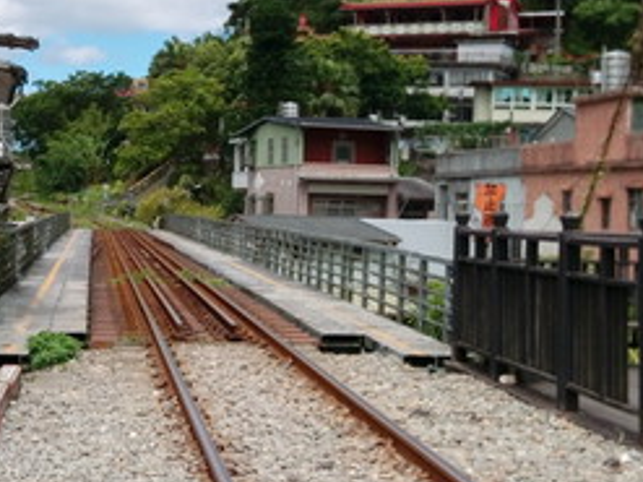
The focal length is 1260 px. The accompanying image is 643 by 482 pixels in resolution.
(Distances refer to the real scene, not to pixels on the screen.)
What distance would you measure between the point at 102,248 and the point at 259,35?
20.5m

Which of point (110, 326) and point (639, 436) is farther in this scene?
point (110, 326)

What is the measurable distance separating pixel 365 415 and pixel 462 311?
3650 millimetres

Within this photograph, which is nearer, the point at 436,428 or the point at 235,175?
the point at 436,428

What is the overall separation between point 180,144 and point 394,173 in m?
23.4

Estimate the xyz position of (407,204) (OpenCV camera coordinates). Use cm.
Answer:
(363, -153, 5282)

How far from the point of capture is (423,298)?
17.0 m

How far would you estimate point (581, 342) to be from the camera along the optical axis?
10336 millimetres

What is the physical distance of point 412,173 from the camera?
57.9 metres

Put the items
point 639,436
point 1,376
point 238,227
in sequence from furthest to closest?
point 238,227
point 1,376
point 639,436

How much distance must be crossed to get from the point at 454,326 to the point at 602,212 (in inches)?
709

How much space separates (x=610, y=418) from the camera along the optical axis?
10113 mm

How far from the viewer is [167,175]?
249 feet

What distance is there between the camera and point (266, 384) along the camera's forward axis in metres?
13.1

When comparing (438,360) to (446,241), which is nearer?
(438,360)

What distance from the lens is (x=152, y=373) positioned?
14062 millimetres

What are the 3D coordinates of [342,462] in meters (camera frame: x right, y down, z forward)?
(0.15, 1.57, 8.92)

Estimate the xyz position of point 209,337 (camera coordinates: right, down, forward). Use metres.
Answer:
(-1.57, 1.36, 17.74)

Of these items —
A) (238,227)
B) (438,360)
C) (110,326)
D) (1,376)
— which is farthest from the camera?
(238,227)

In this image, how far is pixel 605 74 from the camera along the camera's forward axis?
1301 inches

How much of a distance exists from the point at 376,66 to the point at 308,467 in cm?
5812

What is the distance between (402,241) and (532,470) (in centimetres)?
2715

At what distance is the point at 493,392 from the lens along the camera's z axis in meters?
12.1
